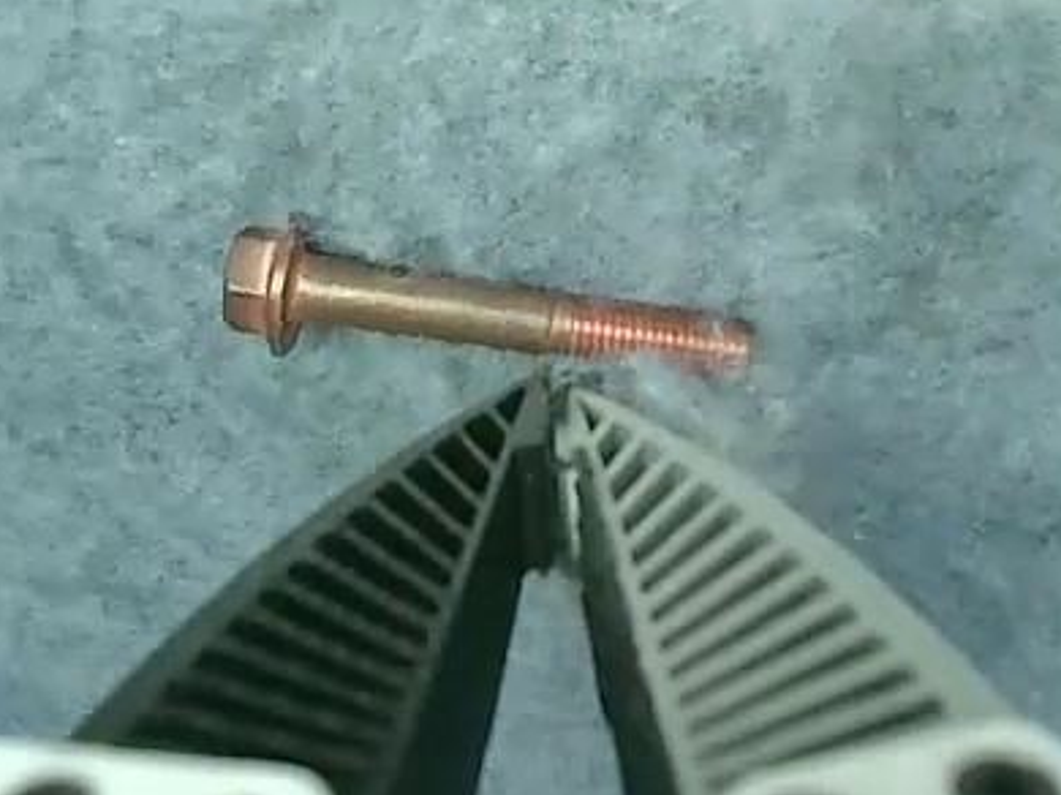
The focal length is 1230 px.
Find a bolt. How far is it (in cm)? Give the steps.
Location: (488, 311)
Edge pixels: (223, 285), (685, 306)
Size in the image = √((685 - 223)² + (306 - 285)²) = 462 px
Real size ≈ 6.6 cm
Depth = focal length · real size / size in the image = 1230 · 6.6 / 462 = 17.6 cm
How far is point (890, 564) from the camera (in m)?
0.199
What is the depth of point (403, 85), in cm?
16.5
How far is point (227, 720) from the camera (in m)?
0.086
